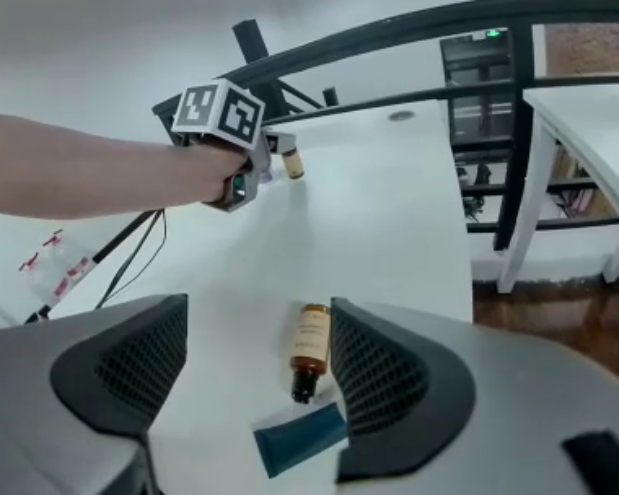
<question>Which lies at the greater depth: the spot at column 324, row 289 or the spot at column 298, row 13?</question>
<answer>The spot at column 298, row 13</answer>
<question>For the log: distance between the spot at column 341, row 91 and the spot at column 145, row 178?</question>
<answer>About 5.92 m</answer>
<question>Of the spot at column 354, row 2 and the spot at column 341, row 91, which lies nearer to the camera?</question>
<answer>The spot at column 354, row 2</answer>
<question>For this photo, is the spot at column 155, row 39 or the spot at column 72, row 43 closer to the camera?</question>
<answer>The spot at column 72, row 43</answer>
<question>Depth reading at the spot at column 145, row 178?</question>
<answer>About 0.19 m</answer>
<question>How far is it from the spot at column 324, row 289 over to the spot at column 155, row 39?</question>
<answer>About 3.17 m</answer>
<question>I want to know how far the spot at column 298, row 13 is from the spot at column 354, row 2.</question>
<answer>About 1.23 m</answer>
